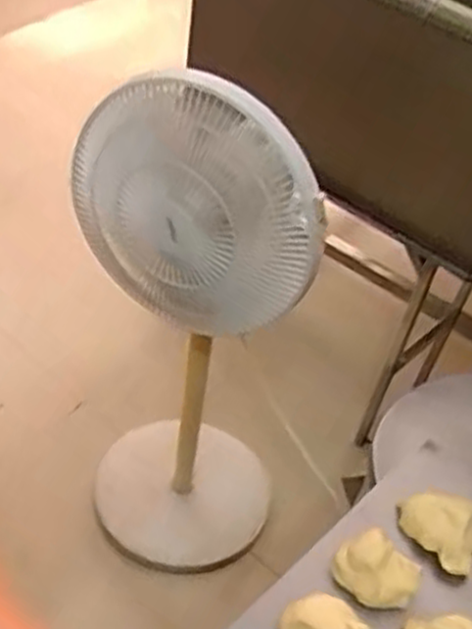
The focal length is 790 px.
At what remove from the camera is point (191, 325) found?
3.591 feet

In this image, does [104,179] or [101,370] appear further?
[101,370]

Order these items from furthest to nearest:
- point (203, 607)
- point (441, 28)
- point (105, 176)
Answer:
point (203, 607) > point (441, 28) > point (105, 176)

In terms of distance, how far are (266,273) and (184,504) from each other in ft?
2.505

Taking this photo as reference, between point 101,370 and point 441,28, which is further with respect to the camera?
point 101,370

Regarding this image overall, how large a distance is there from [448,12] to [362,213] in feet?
1.173

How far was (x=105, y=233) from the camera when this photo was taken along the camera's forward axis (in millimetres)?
1077

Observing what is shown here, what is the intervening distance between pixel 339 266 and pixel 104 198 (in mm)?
1181

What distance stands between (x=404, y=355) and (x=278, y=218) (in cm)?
82.1

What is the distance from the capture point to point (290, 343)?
1813mm

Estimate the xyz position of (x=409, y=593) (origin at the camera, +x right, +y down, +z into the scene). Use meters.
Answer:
(0.139, 0.221, 0.619)

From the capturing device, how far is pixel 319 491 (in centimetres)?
157.5

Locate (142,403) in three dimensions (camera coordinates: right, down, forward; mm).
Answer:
(-216, 204, 1800)

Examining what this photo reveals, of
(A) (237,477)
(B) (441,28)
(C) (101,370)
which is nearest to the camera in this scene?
(B) (441,28)

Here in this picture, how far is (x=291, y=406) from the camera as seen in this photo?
1.741 meters

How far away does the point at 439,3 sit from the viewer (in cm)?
138.5

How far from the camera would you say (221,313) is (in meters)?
1.030

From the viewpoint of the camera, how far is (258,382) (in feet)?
5.778

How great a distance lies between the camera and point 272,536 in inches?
59.74

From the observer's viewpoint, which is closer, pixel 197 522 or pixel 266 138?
pixel 266 138

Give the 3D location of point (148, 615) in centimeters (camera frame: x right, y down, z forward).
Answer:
(-17.6, 61.1, 153.6)

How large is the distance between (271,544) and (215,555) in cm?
11.6

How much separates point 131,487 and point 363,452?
1.685 ft
